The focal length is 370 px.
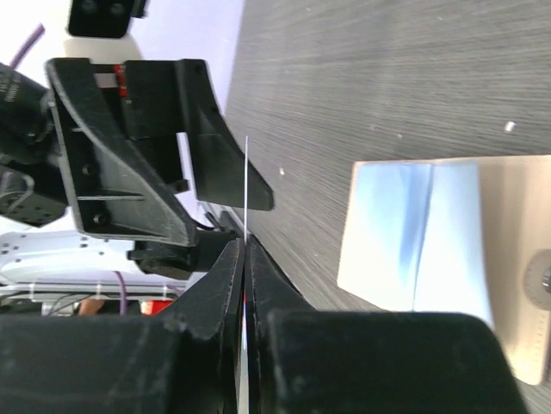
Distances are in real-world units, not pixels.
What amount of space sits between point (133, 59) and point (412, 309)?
0.23m

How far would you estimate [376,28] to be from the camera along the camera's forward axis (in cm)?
31.1

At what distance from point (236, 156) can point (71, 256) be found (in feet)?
1.15

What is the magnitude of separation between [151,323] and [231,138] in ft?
0.72

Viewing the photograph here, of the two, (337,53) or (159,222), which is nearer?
(159,222)

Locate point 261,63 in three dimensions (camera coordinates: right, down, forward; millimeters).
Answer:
(-22, -216, 561)

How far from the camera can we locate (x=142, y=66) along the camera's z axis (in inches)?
9.29

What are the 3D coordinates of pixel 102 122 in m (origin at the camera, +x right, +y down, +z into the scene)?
(-0.093, -0.045, 0.193)

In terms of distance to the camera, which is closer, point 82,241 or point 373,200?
point 373,200

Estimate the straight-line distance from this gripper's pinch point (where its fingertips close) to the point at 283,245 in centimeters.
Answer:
28.3

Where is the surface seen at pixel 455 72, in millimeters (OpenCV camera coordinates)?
(110, -82, 234)

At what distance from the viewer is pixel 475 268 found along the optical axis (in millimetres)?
191

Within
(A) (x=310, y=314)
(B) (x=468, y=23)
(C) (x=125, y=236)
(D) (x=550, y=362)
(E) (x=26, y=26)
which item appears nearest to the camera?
(A) (x=310, y=314)

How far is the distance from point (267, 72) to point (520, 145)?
39.9 centimetres

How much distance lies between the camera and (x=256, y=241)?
0.51 meters

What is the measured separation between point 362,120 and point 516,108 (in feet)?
0.43

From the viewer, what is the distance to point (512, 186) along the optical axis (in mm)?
194

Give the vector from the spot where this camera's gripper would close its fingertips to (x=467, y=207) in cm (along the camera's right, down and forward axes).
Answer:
(11.6, -1.7, 5.7)

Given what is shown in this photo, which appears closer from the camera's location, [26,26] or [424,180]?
[424,180]

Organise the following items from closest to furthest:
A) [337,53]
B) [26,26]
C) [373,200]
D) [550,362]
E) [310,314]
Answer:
[310,314]
[550,362]
[373,200]
[337,53]
[26,26]

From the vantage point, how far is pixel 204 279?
0.10 metres

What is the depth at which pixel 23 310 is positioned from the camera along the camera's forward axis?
1.974 feet

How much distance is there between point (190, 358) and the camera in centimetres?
4.4

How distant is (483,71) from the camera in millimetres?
217

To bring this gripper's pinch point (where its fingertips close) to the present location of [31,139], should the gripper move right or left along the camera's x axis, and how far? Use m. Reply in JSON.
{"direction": "left", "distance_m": 0.169}

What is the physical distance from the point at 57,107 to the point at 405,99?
0.23 metres

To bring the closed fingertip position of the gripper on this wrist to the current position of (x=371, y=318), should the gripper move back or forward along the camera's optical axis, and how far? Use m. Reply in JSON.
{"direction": "back", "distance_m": 0.114}
